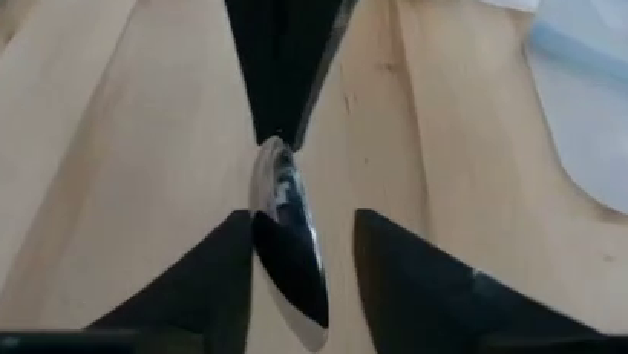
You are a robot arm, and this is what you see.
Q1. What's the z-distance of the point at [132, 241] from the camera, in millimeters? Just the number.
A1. 162

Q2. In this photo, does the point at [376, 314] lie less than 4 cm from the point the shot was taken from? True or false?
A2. False

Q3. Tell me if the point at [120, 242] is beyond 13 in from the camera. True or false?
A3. False

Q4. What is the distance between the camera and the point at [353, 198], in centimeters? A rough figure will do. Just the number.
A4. 19

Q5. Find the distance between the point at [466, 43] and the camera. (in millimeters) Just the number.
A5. 265

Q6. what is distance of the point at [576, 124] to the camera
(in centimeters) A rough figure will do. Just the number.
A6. 24

